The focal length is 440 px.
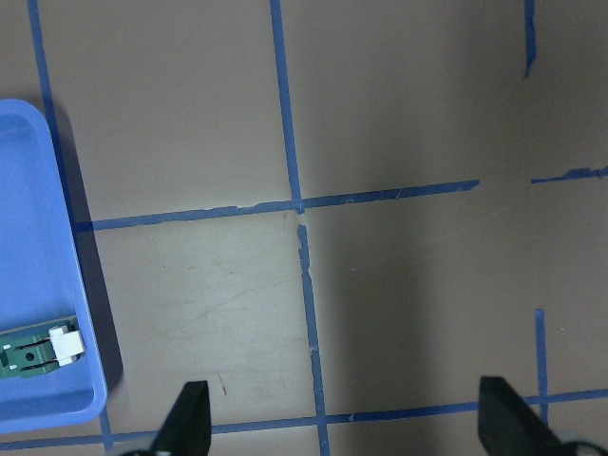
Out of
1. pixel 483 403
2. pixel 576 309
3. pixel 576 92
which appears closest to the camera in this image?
pixel 483 403

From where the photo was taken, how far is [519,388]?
474 mm

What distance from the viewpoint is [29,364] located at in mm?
426

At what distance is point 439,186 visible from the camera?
447mm

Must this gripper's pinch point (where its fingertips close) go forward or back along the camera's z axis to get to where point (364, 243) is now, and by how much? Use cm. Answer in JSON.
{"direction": "forward", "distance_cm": 29.6}

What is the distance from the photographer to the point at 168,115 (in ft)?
1.45

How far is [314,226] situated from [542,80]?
26.7 centimetres

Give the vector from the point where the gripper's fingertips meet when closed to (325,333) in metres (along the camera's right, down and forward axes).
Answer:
(0.008, 0.054, 0.310)

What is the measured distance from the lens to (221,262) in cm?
46.2

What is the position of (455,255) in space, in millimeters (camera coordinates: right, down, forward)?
(154, 26, 456)

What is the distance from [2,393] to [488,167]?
1.887 feet

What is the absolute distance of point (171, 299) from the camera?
1.538 feet

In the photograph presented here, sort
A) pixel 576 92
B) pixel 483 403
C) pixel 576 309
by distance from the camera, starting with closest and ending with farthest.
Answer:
pixel 483 403 → pixel 576 92 → pixel 576 309

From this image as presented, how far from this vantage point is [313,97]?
1.437 feet

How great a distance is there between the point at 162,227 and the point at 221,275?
7.9cm

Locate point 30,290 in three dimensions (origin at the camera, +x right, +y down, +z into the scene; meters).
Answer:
(-0.294, 0.065, 0.469)

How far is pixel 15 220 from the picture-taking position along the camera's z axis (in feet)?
1.51

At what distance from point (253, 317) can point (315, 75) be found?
25.7cm

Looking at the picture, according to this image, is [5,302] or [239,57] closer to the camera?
[239,57]

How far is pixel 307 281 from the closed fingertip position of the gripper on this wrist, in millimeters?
303

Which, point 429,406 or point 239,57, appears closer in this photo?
point 239,57

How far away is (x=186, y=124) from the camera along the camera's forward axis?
0.44 meters

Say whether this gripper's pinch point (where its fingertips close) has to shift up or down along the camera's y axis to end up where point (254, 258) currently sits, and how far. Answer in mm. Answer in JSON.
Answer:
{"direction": "up", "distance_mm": 27}

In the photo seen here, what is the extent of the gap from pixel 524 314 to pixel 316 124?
0.964ft

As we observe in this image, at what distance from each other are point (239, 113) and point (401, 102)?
0.16 meters

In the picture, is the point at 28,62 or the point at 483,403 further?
the point at 28,62

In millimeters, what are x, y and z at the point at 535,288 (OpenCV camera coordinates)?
(238, 61, 459)
